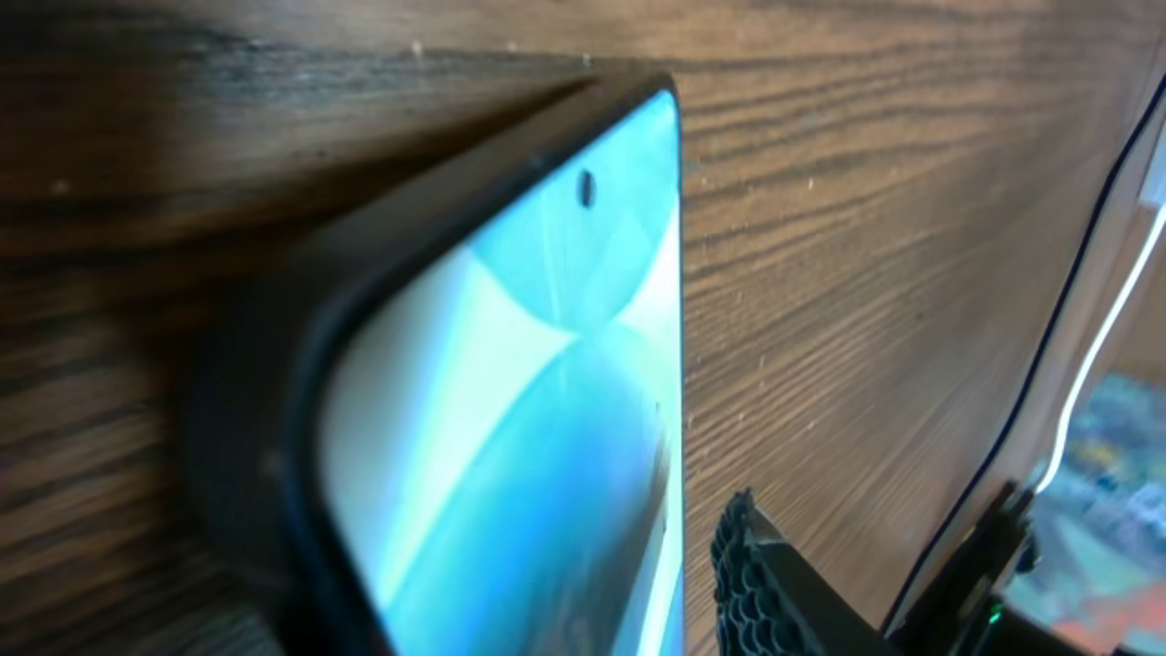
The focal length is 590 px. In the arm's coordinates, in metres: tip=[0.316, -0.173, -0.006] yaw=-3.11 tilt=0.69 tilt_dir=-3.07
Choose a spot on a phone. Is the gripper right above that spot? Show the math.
Phone: at (456, 502)
Going straight down, the gripper lands at: (537, 501)
Offset right in the image: about -0.025 m
Offset up in the image: about 0.028 m
Image right, in the arm's axes = (cos(yaw), sin(yaw)) = (cos(-3.11), sin(-3.11)) = (-1.000, -0.032)
Image up, in the arm's axes = (-sin(yaw), cos(yaw)) = (0.032, -1.000)
Move = offset right * image right + offset up * image up = -0.025 * (-1.000, -0.032) + 0.028 * (0.032, -1.000) = (0.026, -0.027) m
New position = tip + move = (0.316, -0.173) + (0.026, -0.027) = (0.342, -0.200) m
Distance to move = sqrt(0.026^2 + (-0.027)^2) = 0.037 m
Lined up (within 0.02 m)? 0.037 >= 0.02, so no
